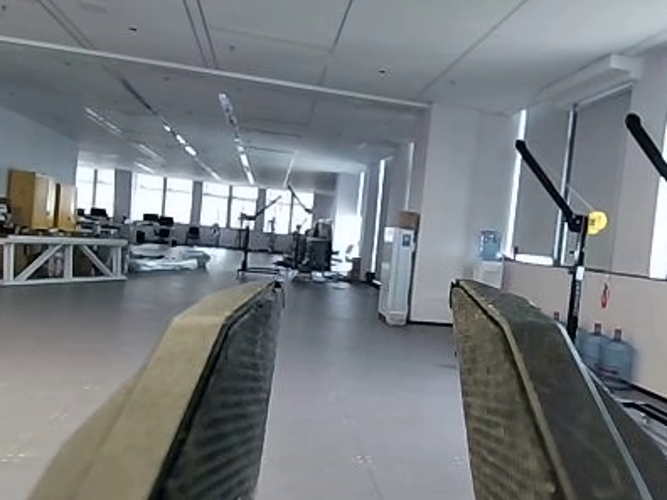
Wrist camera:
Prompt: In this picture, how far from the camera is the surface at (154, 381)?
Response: Close to 6.7 centimetres.

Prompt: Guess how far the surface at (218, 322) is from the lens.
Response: Approximately 7.5 centimetres.

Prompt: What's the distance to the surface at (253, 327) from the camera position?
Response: Roughly 8.1 centimetres from the viewpoint.

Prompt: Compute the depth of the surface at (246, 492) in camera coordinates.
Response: Somewhere near 8.3 centimetres.

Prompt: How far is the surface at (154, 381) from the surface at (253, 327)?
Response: Best guess: 1.8 centimetres.

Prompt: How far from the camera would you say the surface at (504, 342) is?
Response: 6.9 centimetres, roughly.

